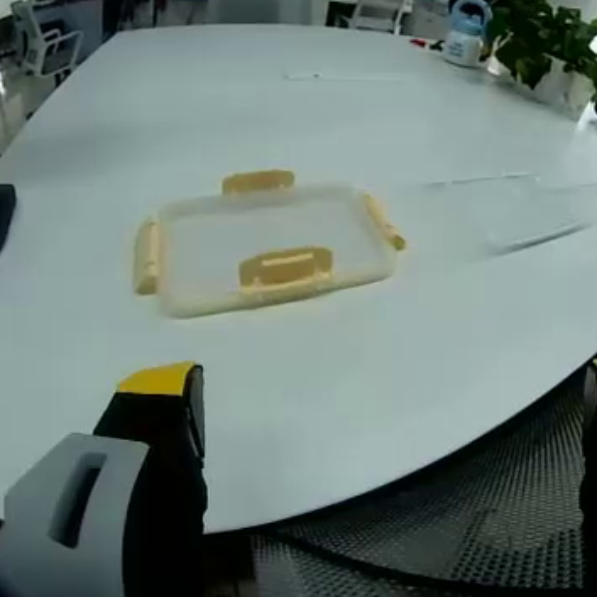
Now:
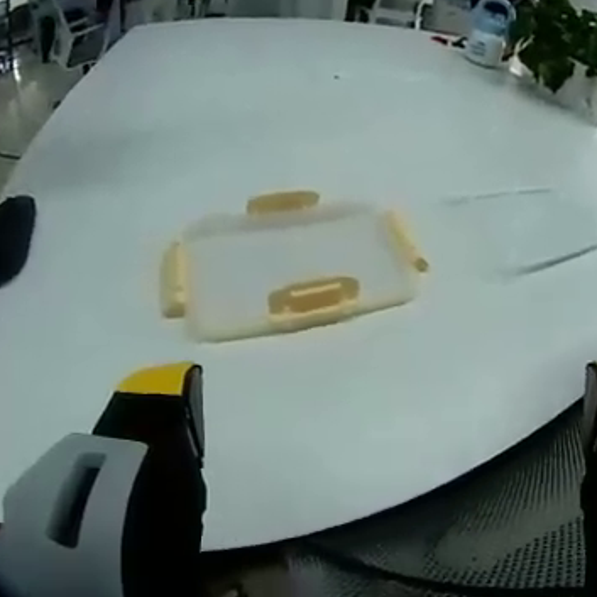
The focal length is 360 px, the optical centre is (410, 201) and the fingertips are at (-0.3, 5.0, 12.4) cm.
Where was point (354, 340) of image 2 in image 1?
[329, 317]
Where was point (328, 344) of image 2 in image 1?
[303, 319]
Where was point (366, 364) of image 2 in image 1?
[341, 338]
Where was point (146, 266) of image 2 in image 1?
[121, 245]
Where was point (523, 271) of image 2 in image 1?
[504, 250]
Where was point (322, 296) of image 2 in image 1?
[294, 267]
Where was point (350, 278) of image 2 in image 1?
[323, 248]
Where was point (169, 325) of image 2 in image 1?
[142, 301]
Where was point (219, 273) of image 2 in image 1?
[193, 250]
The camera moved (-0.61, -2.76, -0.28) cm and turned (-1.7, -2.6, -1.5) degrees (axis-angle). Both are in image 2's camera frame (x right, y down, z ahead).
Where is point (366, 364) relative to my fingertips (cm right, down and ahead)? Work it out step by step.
Same point in image 1: (341, 338)
Lens distortion: too large to triangulate
Depth: about 20.8 cm
Right of the camera: about -2.8 cm
Down from the camera: about 10.2 cm
Offset = (right, down, depth) - fingertips = (-2.8, 10.2, 20.8) - (-0.3, 5.0, 12.4) = (-2.5, 5.2, 8.4) cm
Between the fingers? no
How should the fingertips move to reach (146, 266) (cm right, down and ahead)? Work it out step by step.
Same point in image 1: (121, 245)
Lens distortion: too large to triangulate
Depth: about 21.3 cm
Right of the camera: about -19.9 cm
Down from the camera: about 4.8 cm
Offset = (right, down, depth) - fingertips = (-19.9, 4.8, 21.3) - (-0.3, 5.0, 12.4) = (-19.6, -0.2, 8.9) cm
Between the fingers? no
